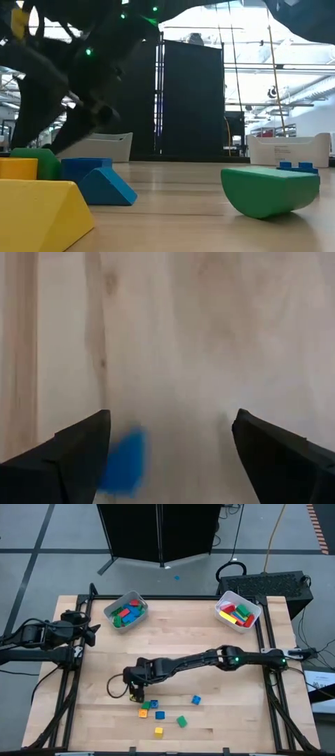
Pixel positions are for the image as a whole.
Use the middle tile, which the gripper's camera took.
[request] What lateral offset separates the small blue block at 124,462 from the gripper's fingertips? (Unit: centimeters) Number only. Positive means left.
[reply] +2.6
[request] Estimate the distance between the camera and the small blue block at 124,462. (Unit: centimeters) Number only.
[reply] 12.4
